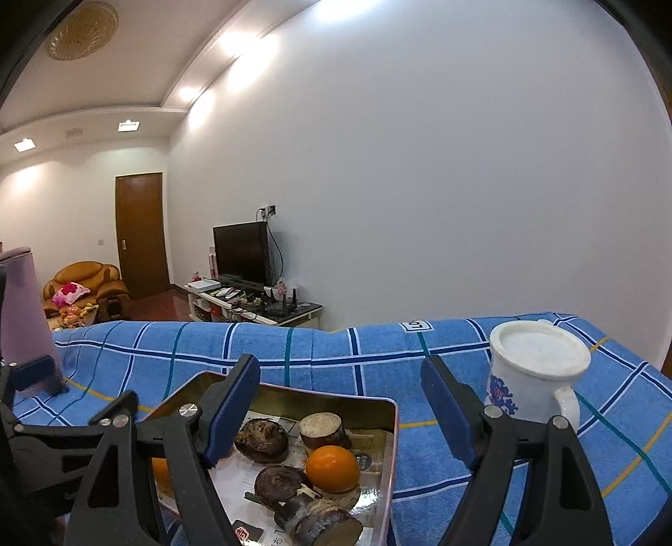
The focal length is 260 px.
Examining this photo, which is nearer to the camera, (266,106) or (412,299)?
(412,299)

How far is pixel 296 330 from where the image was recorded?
31.6 cm

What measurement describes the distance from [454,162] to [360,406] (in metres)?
1.126

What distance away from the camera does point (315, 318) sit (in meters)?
1.619

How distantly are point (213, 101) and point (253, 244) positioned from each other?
208.8cm

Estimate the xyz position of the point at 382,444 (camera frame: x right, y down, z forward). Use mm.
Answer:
(38, 135, 193)

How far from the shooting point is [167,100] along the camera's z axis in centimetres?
218.8

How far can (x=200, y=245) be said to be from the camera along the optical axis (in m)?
2.708

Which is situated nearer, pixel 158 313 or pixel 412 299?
pixel 412 299

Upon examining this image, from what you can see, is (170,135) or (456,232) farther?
(170,135)

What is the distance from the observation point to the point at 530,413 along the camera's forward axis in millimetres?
142

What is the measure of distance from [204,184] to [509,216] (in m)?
2.861

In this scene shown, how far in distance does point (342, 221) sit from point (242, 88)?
1.831m

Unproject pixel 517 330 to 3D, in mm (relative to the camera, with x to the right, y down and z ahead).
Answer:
(170, 39, 201)

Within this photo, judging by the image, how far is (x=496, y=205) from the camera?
2.950 feet

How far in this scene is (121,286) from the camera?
97.18 inches

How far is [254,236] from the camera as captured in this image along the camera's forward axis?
1.710 m
